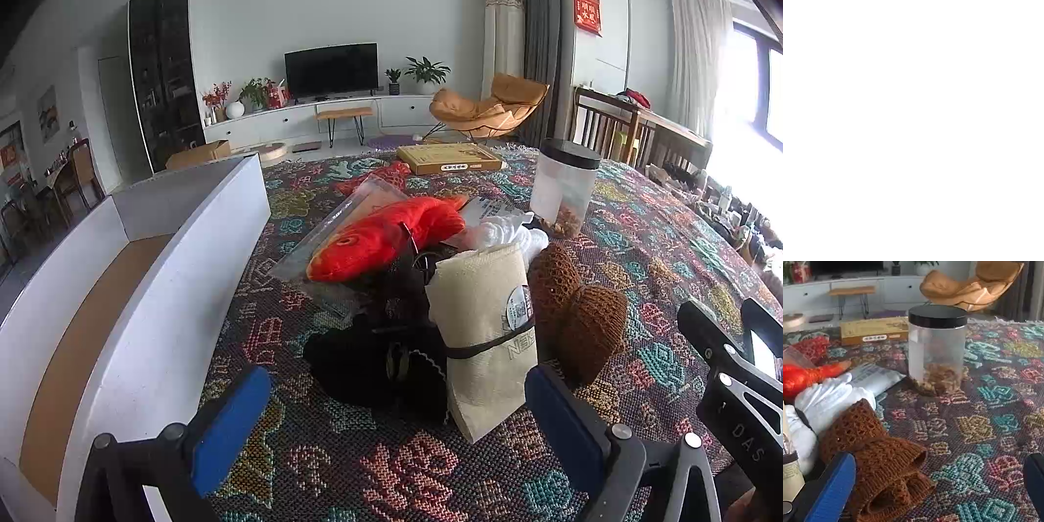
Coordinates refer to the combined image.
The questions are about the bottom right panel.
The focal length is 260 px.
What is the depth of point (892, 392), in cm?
38.2
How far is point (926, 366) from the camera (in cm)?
36.5
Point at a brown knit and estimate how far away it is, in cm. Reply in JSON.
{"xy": [881, 464], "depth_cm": 19.6}
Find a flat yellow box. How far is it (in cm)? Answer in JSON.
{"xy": [873, 330], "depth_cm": 57.1}
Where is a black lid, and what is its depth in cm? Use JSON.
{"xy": [938, 316], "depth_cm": 33.5}
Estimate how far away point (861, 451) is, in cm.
21.0
